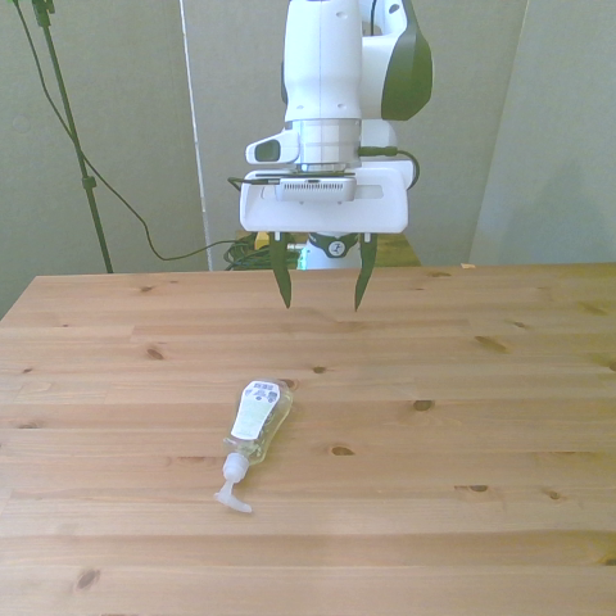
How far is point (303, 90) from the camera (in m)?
0.539
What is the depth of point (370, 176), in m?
0.566
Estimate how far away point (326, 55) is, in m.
0.519
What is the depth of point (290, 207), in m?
0.601
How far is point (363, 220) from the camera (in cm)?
58.3
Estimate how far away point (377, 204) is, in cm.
57.4
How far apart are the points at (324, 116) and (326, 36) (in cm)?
7.6
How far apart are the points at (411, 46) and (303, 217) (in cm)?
22.9
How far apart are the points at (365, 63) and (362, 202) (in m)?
0.165
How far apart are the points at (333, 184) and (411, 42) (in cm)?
18.6
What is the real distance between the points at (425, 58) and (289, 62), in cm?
16.7
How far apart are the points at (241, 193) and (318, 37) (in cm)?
18.5
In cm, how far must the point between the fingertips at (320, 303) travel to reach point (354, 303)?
4.6
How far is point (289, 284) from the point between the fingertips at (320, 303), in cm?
4.7
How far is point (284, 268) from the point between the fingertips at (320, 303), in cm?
6.5
